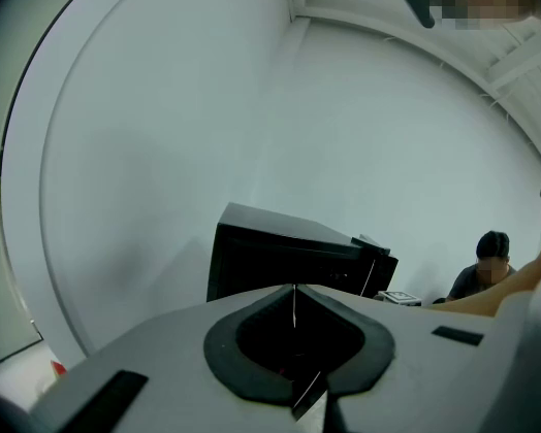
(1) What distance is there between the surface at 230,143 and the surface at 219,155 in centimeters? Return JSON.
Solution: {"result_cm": 11.4}
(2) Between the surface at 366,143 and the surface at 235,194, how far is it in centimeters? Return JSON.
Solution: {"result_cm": 93.5}
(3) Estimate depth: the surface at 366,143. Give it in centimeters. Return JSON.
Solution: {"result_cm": 85.4}
